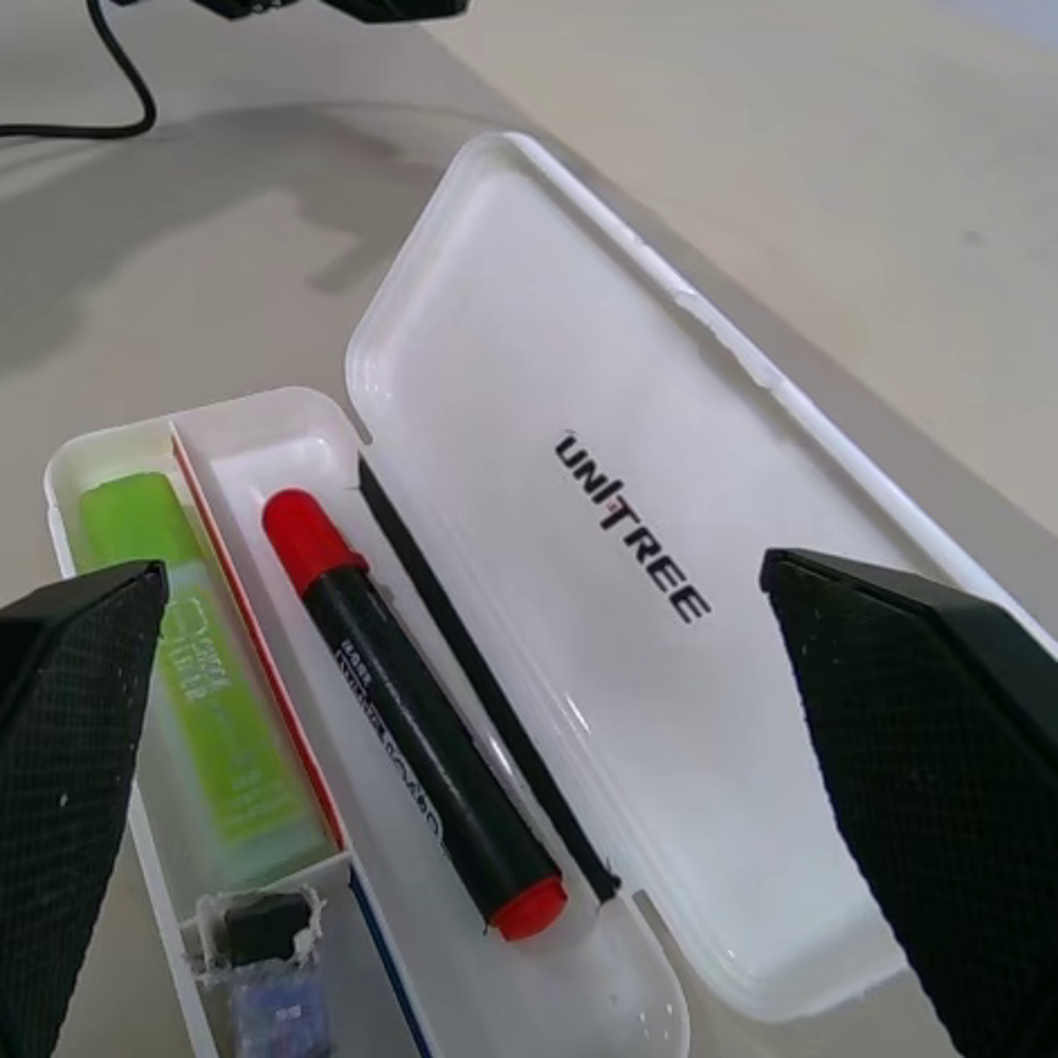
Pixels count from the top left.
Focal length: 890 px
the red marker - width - 0.017 meters
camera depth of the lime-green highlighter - 0.204 meters
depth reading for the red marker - 0.202 meters
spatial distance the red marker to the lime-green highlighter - 0.049 meters
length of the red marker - 0.125 meters
